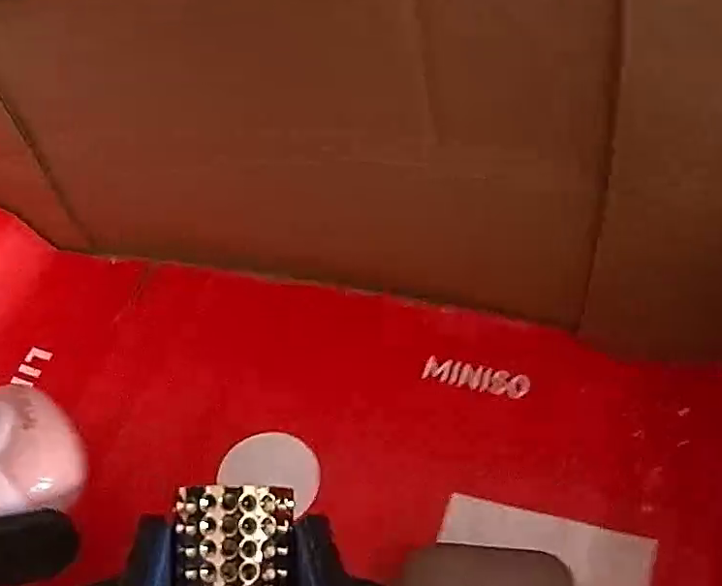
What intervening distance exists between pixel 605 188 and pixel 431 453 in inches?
3.68

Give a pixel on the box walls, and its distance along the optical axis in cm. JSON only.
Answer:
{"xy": [423, 99], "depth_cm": 15.1}

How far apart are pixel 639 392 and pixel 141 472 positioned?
0.168 m

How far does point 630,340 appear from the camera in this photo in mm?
183

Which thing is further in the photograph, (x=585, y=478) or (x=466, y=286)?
(x=466, y=286)

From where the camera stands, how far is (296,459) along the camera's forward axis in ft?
0.592

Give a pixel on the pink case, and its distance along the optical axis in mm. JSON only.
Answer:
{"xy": [1, 454], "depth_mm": 106}

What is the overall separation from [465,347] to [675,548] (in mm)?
96

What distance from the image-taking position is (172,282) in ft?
0.779

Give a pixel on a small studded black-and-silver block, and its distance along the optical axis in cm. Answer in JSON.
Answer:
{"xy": [234, 559], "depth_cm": 10.5}

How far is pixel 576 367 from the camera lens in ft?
0.622

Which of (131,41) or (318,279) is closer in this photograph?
(131,41)

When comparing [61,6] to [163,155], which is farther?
[163,155]

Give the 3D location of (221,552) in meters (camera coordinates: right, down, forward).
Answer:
(-0.026, 0.050, 0.105)

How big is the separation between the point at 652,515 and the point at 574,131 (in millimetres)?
110

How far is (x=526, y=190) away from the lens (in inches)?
6.33

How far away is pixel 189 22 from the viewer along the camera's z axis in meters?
0.151

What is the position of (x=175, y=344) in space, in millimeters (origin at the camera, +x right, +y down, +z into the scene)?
(-70, 19, 216)

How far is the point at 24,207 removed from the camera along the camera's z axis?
9.70 inches

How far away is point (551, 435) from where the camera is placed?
0.176m
